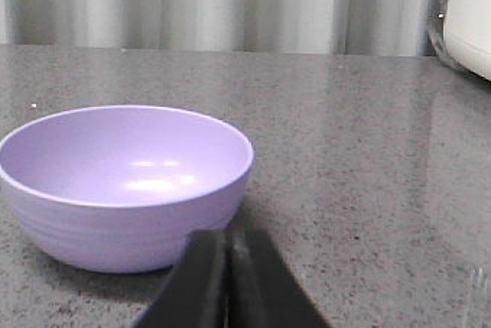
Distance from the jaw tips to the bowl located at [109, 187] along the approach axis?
The bowl located at [109, 187] is 27.6 centimetres ahead.
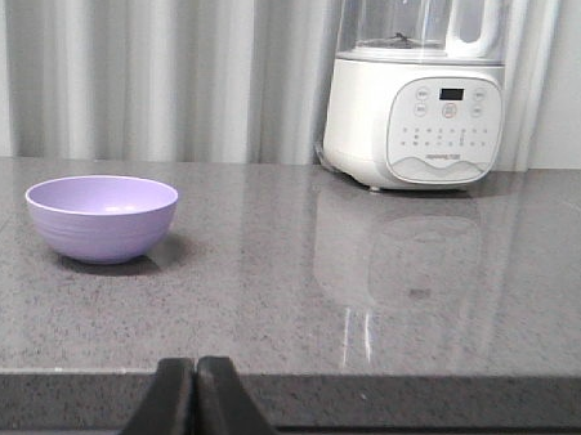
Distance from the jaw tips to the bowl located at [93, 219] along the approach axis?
The bowl located at [93, 219] is 38.1 centimetres ahead.
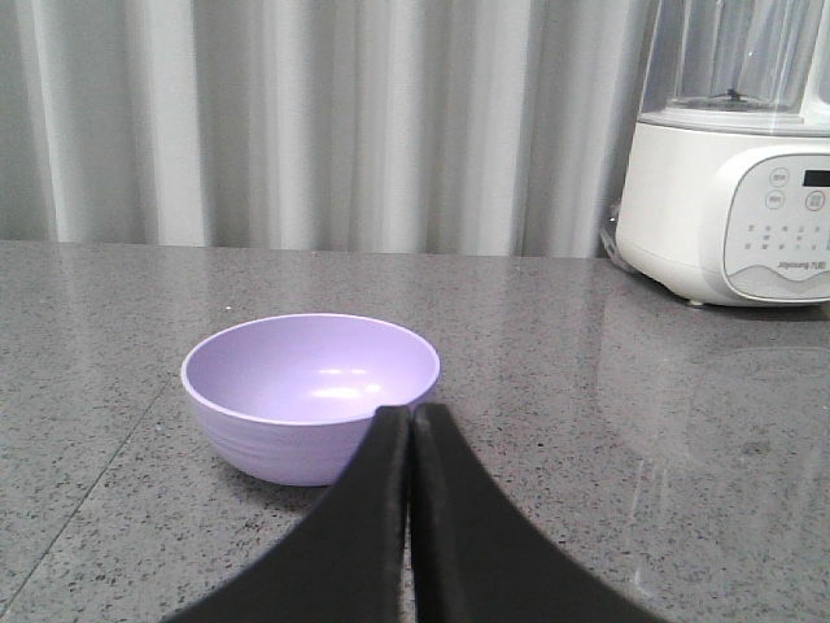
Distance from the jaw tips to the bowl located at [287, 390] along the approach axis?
The bowl located at [287, 390] is 24.1 centimetres ahead.
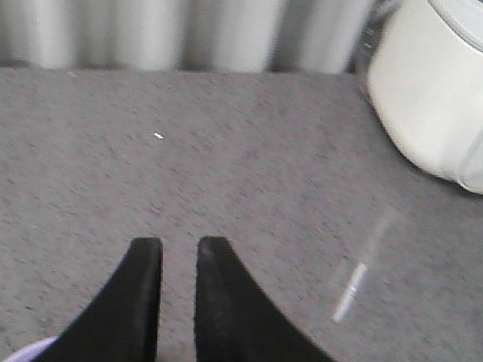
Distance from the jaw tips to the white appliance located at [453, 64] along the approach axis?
The white appliance located at [453, 64] is 37.5 centimetres ahead.
